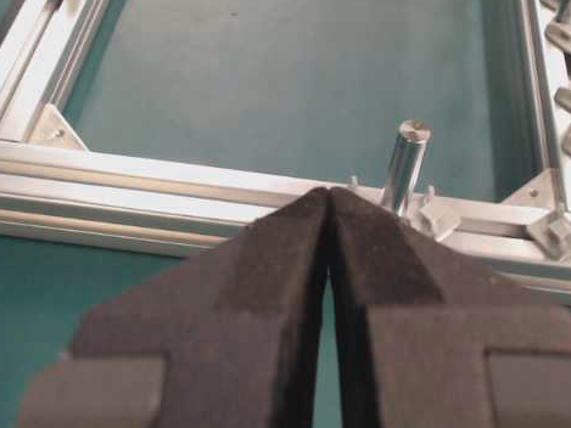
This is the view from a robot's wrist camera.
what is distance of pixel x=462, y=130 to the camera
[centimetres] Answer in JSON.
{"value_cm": 41}

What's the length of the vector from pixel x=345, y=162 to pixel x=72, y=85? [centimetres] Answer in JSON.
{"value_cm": 15}

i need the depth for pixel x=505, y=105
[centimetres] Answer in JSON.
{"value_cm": 42}

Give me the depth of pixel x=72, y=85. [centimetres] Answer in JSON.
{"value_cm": 40}

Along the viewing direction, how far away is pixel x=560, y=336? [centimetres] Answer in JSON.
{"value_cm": 8}

